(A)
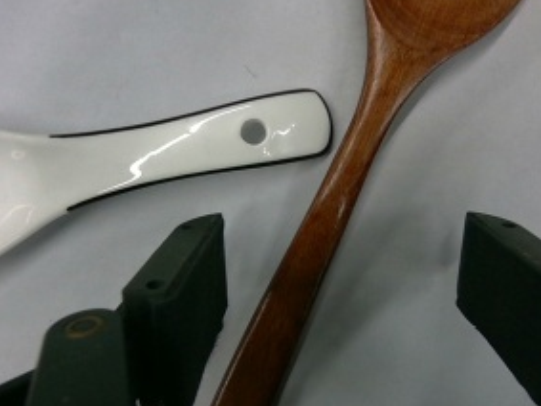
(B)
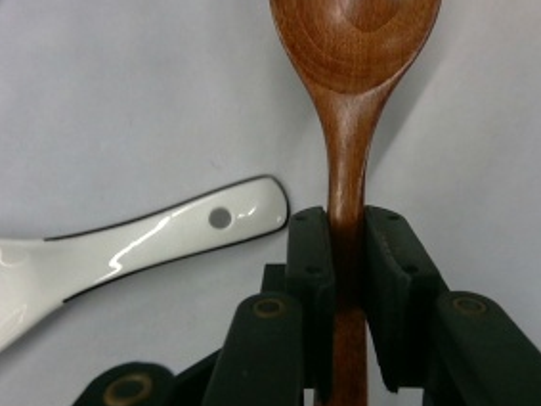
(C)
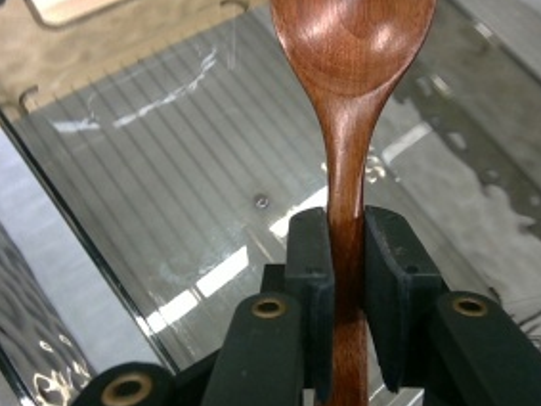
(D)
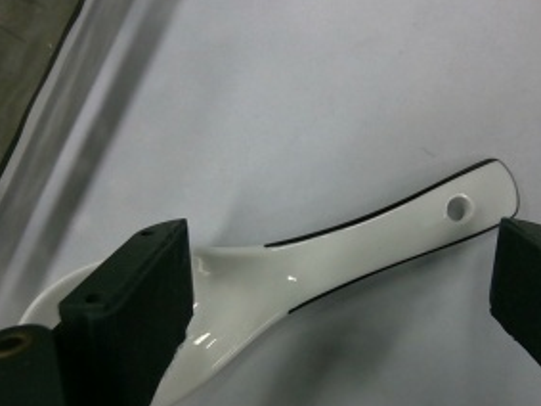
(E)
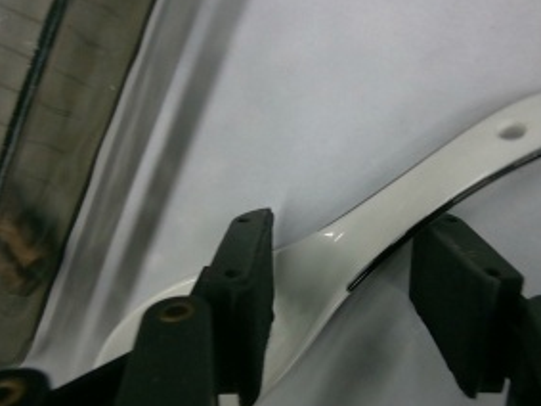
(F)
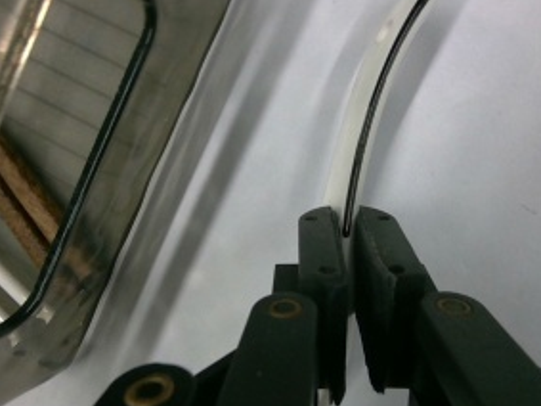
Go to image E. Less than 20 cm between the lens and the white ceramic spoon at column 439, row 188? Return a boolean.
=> True
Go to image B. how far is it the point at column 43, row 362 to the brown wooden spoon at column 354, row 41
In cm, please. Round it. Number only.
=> 13
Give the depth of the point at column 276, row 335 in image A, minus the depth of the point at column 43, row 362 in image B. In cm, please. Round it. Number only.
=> -2
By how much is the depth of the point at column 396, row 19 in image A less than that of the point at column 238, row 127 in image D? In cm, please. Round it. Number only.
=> 2
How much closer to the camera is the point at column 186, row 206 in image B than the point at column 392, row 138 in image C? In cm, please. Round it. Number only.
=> 12
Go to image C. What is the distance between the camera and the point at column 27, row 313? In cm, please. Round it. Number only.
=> 16
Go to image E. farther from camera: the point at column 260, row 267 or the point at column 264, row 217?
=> point at column 264, row 217
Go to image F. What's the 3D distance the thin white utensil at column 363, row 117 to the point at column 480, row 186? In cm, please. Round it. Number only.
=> 4
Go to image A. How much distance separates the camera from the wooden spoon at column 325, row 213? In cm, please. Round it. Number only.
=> 10
